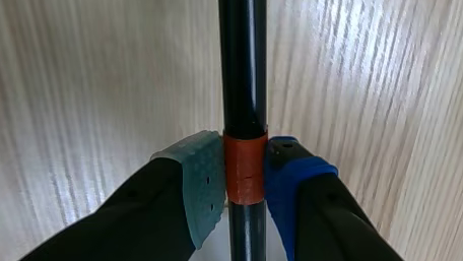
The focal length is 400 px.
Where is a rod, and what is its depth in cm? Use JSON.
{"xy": [241, 29], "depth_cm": 9.1}
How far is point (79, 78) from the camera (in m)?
0.130
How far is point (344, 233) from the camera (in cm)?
7.3
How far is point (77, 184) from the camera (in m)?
0.149
